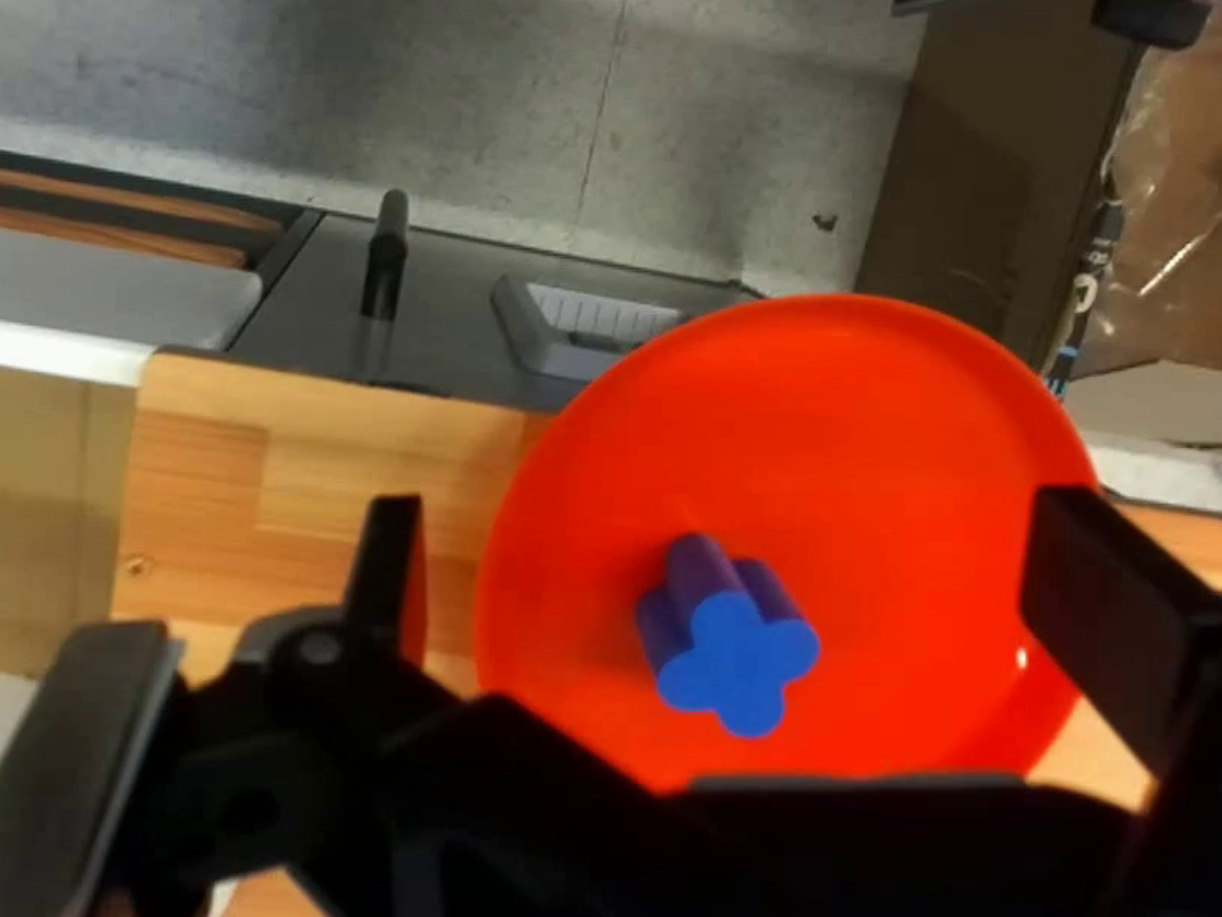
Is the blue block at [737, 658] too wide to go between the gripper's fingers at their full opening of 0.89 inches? Yes.
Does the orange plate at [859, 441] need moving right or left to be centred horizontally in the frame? left
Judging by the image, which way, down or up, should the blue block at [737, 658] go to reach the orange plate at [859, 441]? up
